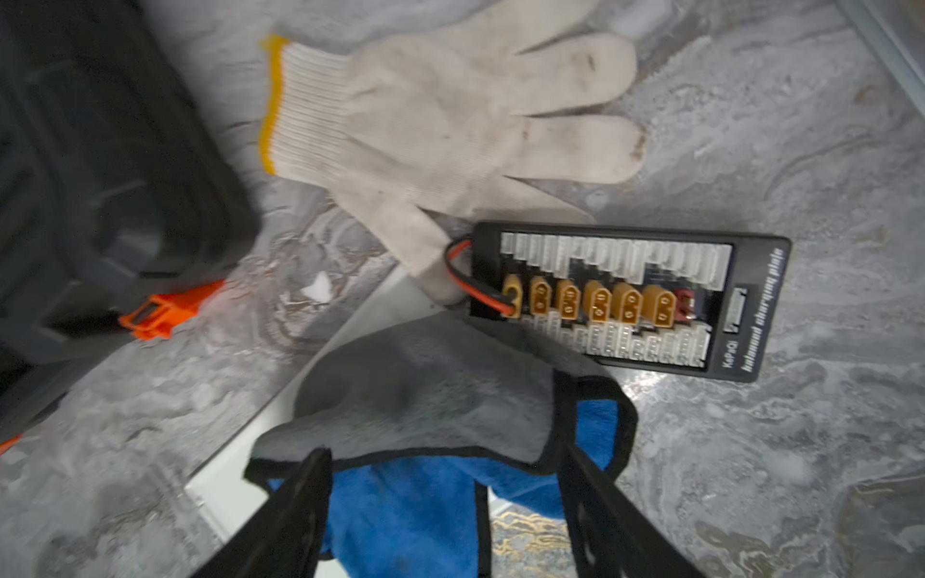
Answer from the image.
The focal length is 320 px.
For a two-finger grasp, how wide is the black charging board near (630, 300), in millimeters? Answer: 66 millimeters.
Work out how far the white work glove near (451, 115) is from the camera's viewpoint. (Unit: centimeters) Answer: 18.5 centimeters.
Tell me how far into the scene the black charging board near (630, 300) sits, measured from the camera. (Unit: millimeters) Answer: 159 millimeters.
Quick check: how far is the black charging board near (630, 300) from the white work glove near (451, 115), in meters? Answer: 0.134 meters.
